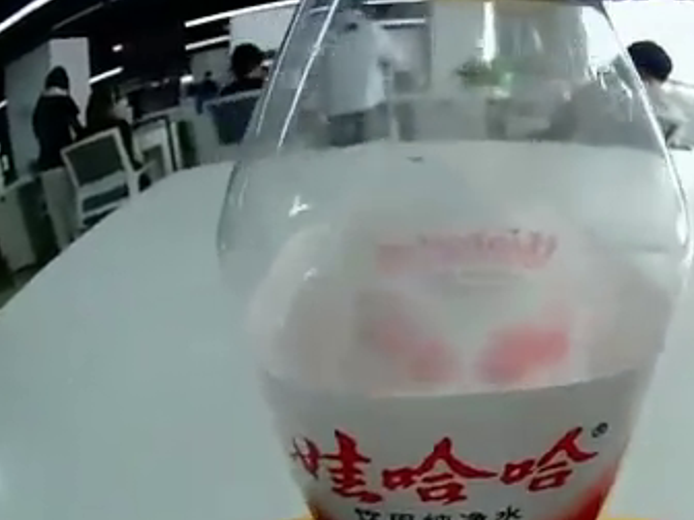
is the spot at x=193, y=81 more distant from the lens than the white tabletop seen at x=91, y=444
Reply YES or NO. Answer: YES
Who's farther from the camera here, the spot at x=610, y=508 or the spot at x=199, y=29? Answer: the spot at x=199, y=29
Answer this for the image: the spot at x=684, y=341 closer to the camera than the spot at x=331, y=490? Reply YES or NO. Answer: NO
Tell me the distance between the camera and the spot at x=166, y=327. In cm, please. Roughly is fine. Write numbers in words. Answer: twenty-nine centimetres
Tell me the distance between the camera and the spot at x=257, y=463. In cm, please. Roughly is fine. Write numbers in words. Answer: seventeen centimetres
